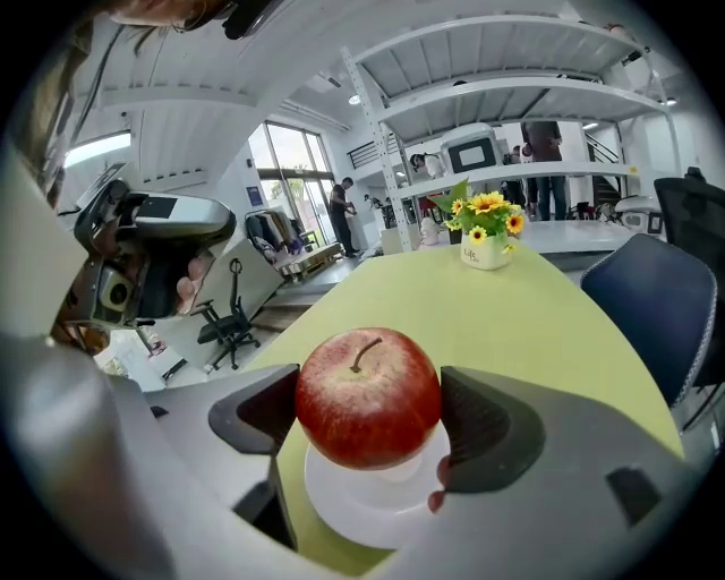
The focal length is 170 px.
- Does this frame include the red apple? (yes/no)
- yes
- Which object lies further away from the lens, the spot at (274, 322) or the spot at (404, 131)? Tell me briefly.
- It's the spot at (274, 322).
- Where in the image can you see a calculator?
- I can't tell, because I don't see any calculator.
